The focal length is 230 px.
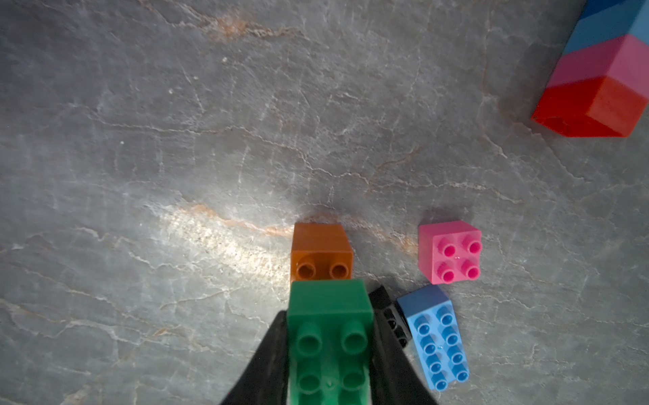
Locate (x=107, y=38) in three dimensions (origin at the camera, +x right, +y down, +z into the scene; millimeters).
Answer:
(-112, -76, 116)

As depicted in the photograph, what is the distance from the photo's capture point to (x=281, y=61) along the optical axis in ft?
0.415

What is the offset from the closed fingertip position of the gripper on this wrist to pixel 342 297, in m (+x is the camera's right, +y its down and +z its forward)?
(0.006, -0.015, -0.009)

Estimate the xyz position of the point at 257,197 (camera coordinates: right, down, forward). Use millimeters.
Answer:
(-43, 0, 141)

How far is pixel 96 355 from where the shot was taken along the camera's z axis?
6.10 inches

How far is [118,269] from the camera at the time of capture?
143mm

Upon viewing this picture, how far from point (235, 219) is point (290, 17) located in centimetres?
11.2

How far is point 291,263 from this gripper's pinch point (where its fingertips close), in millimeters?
32

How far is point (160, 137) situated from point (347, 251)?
0.395 ft

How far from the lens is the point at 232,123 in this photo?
0.131 metres

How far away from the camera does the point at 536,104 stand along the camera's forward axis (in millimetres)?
146

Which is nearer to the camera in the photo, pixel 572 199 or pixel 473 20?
pixel 473 20

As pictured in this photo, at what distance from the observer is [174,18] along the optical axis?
0.384 feet

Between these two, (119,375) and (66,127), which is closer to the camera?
(66,127)

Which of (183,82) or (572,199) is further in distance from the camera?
(572,199)

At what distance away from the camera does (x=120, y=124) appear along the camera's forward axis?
12.5 cm

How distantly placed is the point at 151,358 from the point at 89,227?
0.307 ft

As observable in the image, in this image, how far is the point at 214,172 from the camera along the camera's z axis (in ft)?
0.445

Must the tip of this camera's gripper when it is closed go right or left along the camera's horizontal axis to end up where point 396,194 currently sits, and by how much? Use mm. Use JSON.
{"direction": "right", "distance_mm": 45}

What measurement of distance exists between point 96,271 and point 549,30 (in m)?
0.311

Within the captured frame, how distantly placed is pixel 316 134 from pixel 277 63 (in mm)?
42

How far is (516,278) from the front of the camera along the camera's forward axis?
175 millimetres

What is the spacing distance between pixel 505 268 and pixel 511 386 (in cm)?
11.2

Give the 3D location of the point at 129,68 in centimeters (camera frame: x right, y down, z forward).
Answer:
(-10.4, -6.3, 12.0)

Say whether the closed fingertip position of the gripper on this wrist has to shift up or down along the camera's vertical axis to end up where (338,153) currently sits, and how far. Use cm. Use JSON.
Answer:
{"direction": "up", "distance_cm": 7.6}
